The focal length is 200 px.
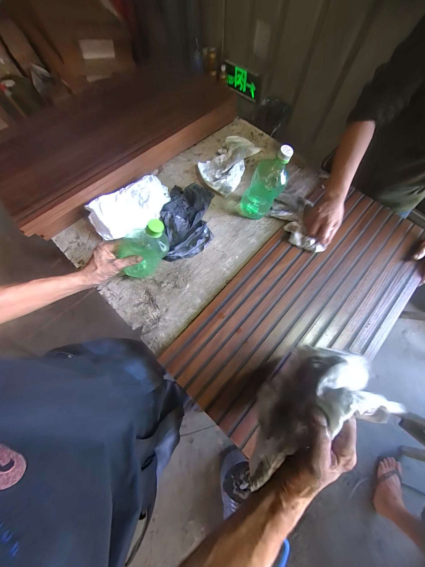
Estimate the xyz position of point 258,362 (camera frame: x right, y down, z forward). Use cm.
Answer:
(10.8, 18.6, 46.0)

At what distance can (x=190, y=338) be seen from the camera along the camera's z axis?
47.8 cm

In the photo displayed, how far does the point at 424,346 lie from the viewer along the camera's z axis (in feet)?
3.924

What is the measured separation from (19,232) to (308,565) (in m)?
2.800

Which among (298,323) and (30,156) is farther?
(30,156)

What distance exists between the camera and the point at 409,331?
1231 mm

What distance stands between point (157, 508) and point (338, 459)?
4.091 ft

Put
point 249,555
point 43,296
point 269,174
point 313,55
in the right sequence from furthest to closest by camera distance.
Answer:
point 313,55, point 269,174, point 43,296, point 249,555

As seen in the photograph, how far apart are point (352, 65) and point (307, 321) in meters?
1.107

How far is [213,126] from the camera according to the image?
67.3 cm

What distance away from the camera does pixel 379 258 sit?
54.0 cm

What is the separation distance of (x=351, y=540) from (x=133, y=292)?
61.67 inches

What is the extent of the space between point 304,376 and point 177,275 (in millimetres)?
373

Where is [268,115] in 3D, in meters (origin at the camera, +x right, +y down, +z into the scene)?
(0.348, -1.050, 1.230)

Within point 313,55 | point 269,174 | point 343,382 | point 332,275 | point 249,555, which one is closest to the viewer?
point 249,555

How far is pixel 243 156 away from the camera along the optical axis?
2.139ft

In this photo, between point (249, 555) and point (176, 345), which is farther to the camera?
point (176, 345)

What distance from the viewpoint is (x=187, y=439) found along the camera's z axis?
3.645ft

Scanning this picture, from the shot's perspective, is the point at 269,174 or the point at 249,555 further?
the point at 269,174

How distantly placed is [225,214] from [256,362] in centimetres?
42.8

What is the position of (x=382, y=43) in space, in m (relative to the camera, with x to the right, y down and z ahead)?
(0.643, -0.904, 0.743)

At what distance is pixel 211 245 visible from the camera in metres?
0.572

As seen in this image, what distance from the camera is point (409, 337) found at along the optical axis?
1.225m
